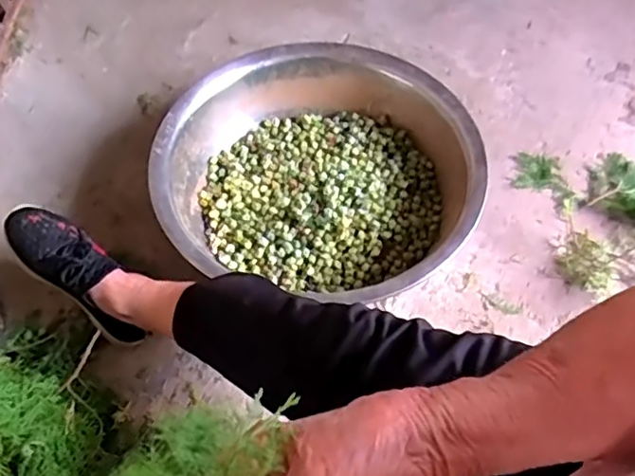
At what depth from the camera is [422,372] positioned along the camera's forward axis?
0.458 m

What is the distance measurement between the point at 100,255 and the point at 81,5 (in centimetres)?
66.2

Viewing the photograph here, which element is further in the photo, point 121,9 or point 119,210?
point 121,9

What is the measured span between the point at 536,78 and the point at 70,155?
84.2 centimetres

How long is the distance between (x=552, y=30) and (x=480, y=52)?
171mm

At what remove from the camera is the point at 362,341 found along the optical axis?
1.617ft

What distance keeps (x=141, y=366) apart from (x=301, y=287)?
24.2 centimetres

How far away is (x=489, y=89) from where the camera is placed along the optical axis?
1.039 m

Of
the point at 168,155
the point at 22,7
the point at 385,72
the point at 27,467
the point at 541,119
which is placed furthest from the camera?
the point at 22,7

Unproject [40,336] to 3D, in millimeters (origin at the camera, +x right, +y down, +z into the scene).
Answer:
(-383, 136, 800)

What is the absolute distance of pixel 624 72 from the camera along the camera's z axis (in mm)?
1077

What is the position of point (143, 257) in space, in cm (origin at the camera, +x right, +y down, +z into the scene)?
(-26.0, 2.9, 86.6)

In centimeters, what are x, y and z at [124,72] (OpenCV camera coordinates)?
(-35.5, -30.5, 106.6)

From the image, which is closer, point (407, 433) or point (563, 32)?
point (407, 433)

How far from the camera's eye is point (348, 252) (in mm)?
811

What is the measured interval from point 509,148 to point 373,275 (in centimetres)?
36.4

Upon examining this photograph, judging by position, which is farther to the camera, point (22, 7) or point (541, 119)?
point (22, 7)

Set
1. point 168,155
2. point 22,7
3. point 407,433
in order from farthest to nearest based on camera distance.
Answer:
point 22,7 > point 168,155 > point 407,433

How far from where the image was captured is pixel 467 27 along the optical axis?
1.126 meters

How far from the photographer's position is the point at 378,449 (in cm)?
27.0

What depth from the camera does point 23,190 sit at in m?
0.948

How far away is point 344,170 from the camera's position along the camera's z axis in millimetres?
856

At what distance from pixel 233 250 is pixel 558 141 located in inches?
22.45
